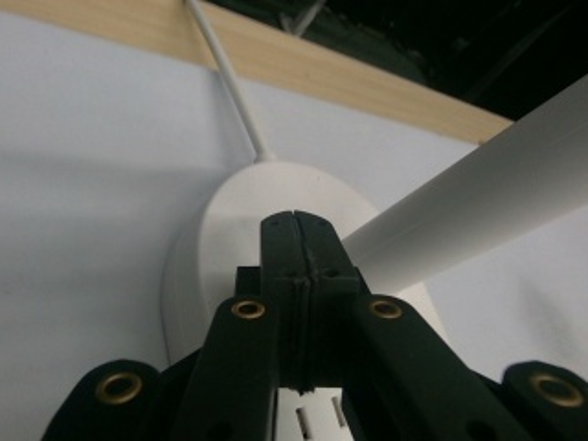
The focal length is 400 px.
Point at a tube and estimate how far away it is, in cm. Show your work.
Location: (509, 188)
Endpoints: (492, 140), (546, 221)
Size in the image = sqrt((546 - 492)**2 + (221 - 140)**2) = 97 px
Actual size ~ 2.1 cm
Distance from the camera = focal length * actual size / size in the image = 400 * 2.1 / 97 = 8.7 cm
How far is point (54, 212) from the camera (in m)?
0.13
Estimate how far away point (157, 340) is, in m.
0.12
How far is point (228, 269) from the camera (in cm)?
11.3
